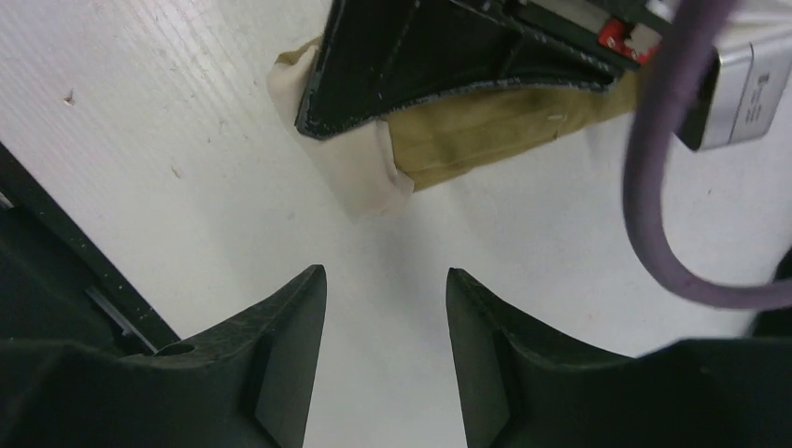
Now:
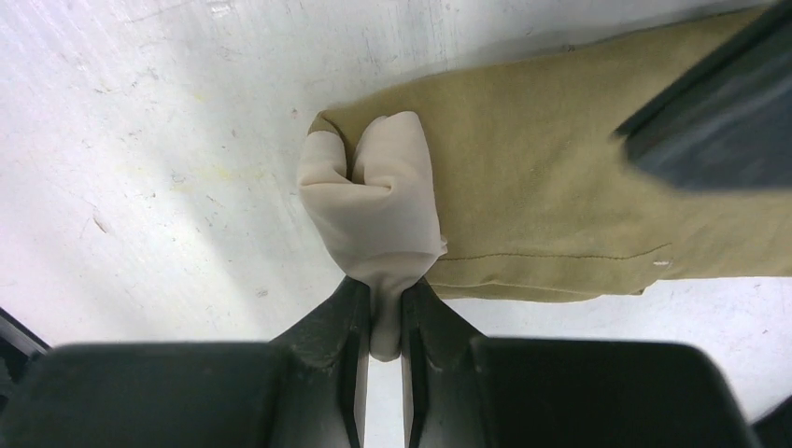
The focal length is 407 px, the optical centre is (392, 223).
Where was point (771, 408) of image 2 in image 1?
[768, 281]
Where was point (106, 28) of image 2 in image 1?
[176, 27]
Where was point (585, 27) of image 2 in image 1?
out of view
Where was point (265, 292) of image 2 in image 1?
[294, 214]
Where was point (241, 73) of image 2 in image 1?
[255, 40]
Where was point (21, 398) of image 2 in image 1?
on the gripper
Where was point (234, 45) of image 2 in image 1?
[249, 22]
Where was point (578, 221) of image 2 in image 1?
[497, 98]
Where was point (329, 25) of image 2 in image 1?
out of view
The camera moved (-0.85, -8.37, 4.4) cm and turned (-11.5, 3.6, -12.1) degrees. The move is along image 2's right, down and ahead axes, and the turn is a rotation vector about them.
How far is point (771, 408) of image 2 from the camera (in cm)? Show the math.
Match in image 1: (768, 281)
Lens distortion: small
Without the rotation = (768, 281) rotated by (11.5, -3.6, 12.1) degrees = (704, 268)
Disparity in y = 268 - 408 = -140 px
Pixels from centre = 268 - 223 = 45 px
Depth = (focal length * move down - pixels from centre * move ahead) / disparity = (407 * (-8.37) - 45 * 4.4) / (-140) = (-3406.59 - 198) / (-140) = -3604.59 / (-140) = 25.7 cm
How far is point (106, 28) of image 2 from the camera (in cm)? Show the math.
Match in image 1: (176, 27)
Lens distortion: small
Without the rotation = (176, 27) rotated by (11.5, -3.6, 12.1) degrees = (172, -151)
Disparity in y = -151 - 28 = -179 px
Pixels from centre = -151 - 223 = -374 px
Depth = (focal length * move down - pixels from centre * move ahead) / disparity = (407 * (-8.37) - (-374) * 4.4) / (-179) = (-3406.59 - (-1645.6)) / (-179) = -1760.99 / (-179) = 9.8 cm
